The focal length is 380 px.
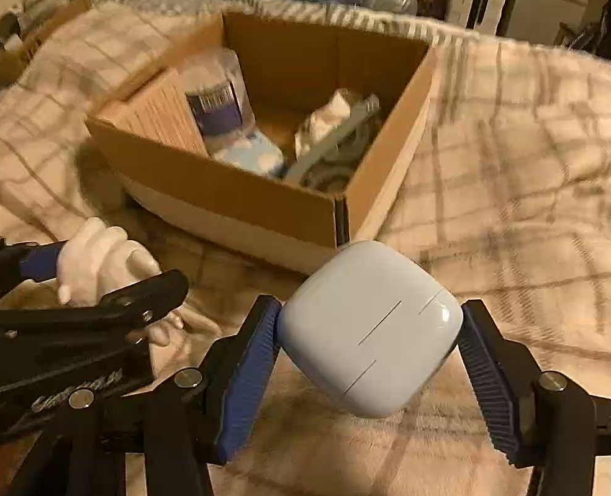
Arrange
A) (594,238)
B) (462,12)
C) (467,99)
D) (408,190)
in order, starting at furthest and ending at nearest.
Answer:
1. (462,12)
2. (467,99)
3. (408,190)
4. (594,238)

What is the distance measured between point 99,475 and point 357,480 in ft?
0.31

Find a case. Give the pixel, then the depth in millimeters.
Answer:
[371, 328], 104 millimeters

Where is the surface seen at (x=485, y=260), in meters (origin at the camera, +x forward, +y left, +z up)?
(0.223, -0.112, -0.010)

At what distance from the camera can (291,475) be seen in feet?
0.43

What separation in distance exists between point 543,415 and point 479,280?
0.16 metres

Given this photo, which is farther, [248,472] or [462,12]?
[462,12]

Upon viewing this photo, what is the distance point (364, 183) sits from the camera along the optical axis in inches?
7.97

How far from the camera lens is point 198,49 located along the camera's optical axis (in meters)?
0.32

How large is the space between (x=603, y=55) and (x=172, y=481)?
5.087ft

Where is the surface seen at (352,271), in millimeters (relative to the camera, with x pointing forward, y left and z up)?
(114, -14, -7)

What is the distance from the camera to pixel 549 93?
12.05 inches

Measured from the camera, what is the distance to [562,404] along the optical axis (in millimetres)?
62

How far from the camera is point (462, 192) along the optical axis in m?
0.28

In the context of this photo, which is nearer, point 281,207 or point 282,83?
point 281,207

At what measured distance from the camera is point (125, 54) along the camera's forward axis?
0.37 meters

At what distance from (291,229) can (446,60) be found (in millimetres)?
285

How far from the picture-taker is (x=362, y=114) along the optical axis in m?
0.27
